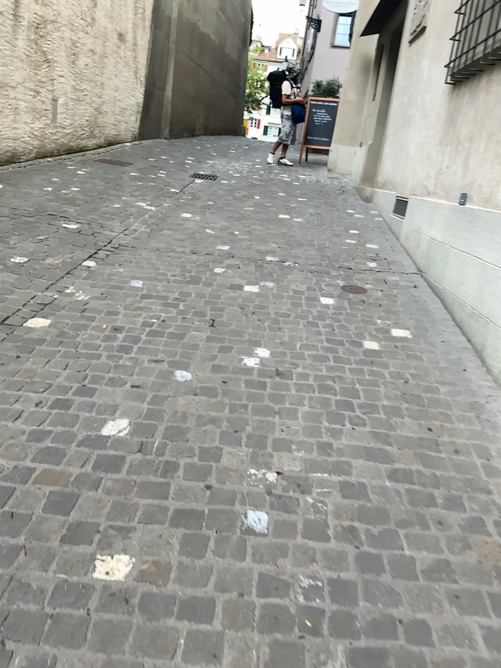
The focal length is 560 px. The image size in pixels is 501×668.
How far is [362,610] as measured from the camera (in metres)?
1.44

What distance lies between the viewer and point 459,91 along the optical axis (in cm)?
385

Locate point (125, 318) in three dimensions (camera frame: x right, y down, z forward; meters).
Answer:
(-0.68, -0.05, 3.07)

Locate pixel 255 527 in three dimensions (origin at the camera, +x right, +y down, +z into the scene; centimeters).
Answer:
(2, 61, 169)

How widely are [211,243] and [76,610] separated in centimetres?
349

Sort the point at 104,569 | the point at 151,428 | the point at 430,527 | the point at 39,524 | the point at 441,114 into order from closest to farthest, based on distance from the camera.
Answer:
the point at 104,569
the point at 39,524
the point at 430,527
the point at 151,428
the point at 441,114

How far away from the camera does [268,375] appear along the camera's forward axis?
103 inches

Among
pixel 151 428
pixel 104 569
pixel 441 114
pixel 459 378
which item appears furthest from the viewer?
pixel 441 114

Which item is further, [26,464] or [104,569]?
[26,464]

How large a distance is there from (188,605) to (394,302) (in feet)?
8.66

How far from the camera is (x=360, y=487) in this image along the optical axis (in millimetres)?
1914

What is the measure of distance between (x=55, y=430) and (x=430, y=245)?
3096 millimetres

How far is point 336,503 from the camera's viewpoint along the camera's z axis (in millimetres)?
1826

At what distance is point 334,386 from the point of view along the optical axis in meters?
2.56

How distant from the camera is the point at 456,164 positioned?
12.2ft

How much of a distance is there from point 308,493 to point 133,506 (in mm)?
571

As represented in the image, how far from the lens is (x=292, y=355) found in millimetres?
2820

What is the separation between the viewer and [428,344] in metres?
3.08

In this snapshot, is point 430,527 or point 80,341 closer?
point 430,527

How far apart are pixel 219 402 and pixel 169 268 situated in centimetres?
175

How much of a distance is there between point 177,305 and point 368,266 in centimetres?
178

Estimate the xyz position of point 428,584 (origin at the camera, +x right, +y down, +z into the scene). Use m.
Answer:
(0.49, 0.71, 1.54)

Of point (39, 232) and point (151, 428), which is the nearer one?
point (151, 428)
